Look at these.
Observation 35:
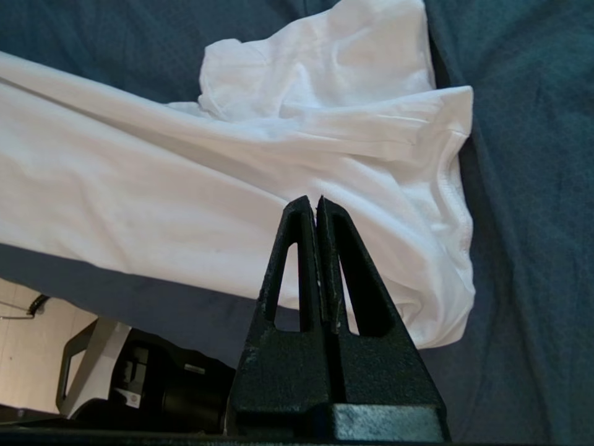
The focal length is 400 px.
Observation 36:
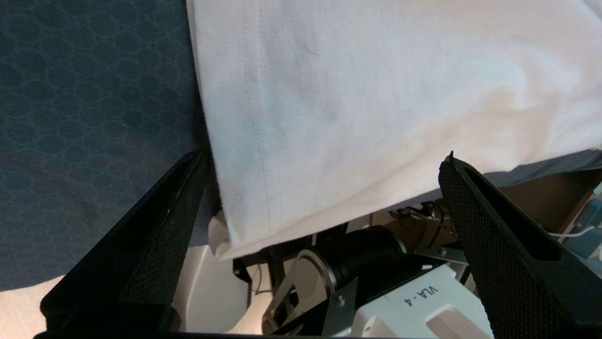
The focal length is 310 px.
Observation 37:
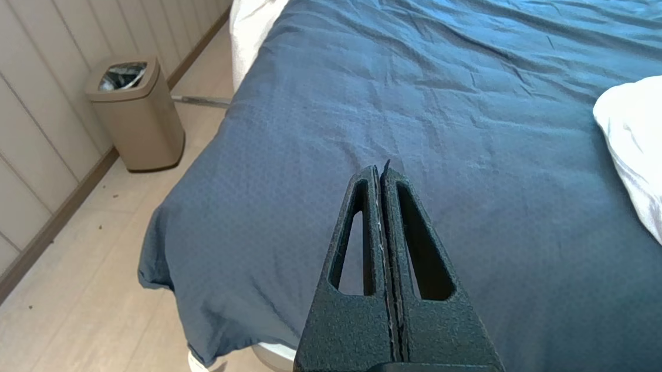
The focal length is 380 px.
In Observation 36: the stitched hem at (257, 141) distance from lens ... 131 mm
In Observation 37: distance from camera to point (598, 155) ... 383 mm
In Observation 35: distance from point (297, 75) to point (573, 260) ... 292 mm
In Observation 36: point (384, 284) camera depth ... 435 mm
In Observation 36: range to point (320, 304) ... 403 mm
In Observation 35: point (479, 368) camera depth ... 355 mm
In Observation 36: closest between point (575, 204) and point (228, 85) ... Point (228, 85)
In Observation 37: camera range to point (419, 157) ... 394 mm
